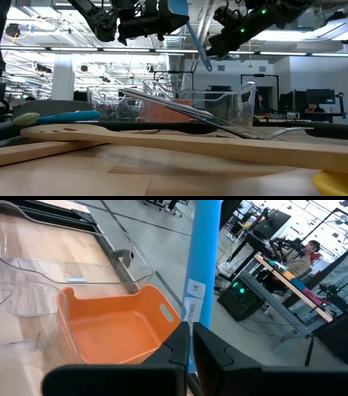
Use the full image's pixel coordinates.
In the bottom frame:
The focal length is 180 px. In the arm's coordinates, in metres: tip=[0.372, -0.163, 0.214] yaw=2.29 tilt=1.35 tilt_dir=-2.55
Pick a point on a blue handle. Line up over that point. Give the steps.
Blue handle: pixel (202, 264)
Spot straight below the gripper: (191, 328)
Gap right in the image: about -0.017 m (as if seen from straight overhead; perspective puts the point's pixel right of the landing spot)
Gap up in the image: about 0.005 m
Image right, in the arm's axes = (cos(yaw), sin(yaw)) = (cos(2.29), sin(2.29)) = (-0.659, 0.752)
Image up, in the arm's axes = (-sin(yaw), cos(yaw)) = (-0.752, -0.659)
Move = gap right * image right + gap up * image up = -0.017 * (-0.659, 0.752) + 0.005 * (-0.752, -0.659) = (0.007, -0.016) m
New position = tip + move = (0.372, -0.163) + (0.007, -0.016) = (0.379, -0.179) m
Length of the move = sqrt(0.007^2 + (-0.016)^2) = 0.017 m
Lined up before the move (within 0.02 m)? 0.017 < 0.02, so yes
